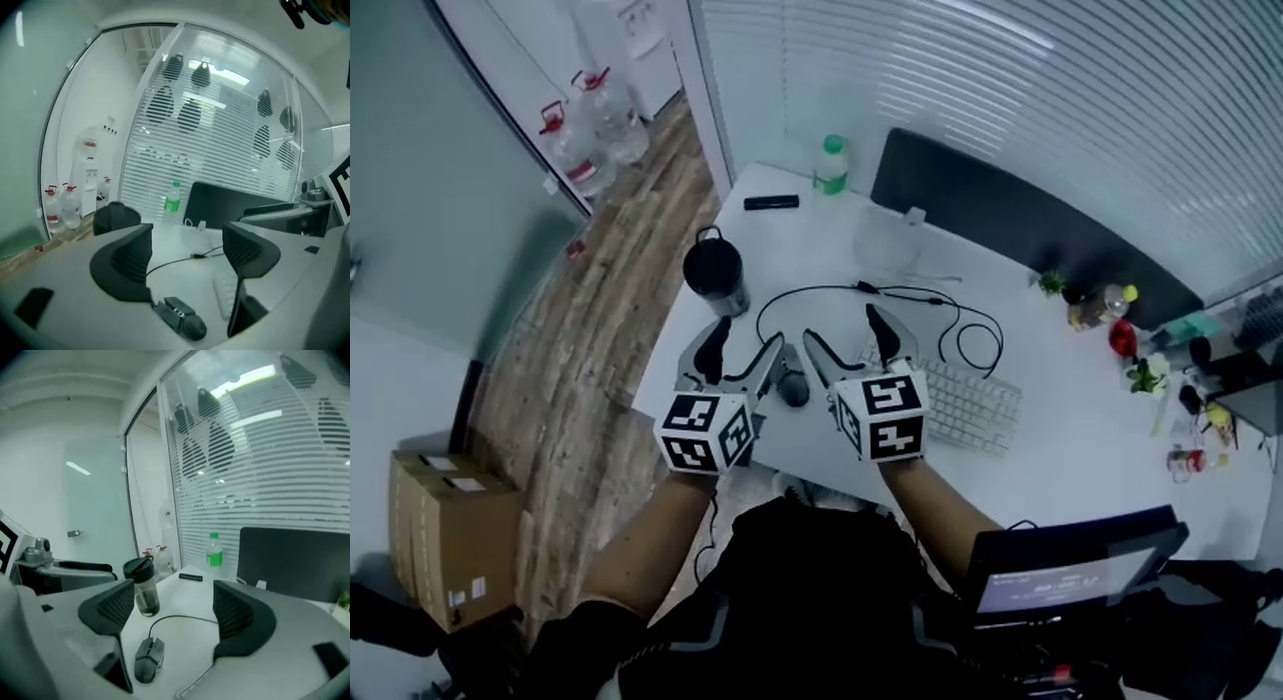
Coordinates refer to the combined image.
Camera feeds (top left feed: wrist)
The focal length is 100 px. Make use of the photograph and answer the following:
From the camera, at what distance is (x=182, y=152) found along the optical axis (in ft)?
1.75

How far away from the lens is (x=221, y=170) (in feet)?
1.78

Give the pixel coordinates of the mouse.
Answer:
(182, 318)

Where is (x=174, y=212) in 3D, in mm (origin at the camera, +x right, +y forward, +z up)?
(-3, 416, -159)

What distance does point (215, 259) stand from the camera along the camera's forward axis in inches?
12.00

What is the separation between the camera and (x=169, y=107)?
52.1cm

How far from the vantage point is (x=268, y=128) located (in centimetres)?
52.7

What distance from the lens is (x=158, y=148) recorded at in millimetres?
528

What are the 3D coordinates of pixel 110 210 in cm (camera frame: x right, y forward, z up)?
(-12.6, 17.9, -6.9)

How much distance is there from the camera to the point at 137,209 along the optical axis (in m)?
0.54

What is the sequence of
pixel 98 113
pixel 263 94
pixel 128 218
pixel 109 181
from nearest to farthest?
pixel 128 218 < pixel 263 94 < pixel 98 113 < pixel 109 181

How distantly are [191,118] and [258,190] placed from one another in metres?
0.62

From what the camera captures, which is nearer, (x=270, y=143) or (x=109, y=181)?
(x=270, y=143)

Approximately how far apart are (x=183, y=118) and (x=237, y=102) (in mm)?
392

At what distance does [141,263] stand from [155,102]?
0.67 meters

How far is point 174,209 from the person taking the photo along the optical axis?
41.0 cm

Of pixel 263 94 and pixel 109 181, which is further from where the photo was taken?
pixel 109 181

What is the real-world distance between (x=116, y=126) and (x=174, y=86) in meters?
1.96
